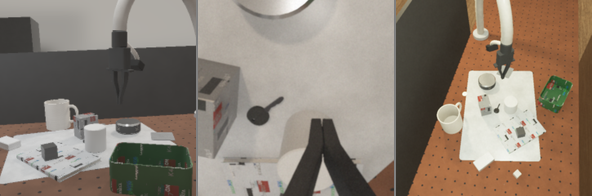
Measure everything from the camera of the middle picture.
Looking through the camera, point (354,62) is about 22.1 centimetres away.
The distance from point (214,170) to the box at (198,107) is 17.8 centimetres.
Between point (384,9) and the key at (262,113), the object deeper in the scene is the key at (262,113).
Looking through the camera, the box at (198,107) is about 18.0 centimetres away.
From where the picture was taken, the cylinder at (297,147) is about 20.4 centimetres away.
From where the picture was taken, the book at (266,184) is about 31.6 centimetres away.
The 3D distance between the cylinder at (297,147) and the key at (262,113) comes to 7.3 centimetres.
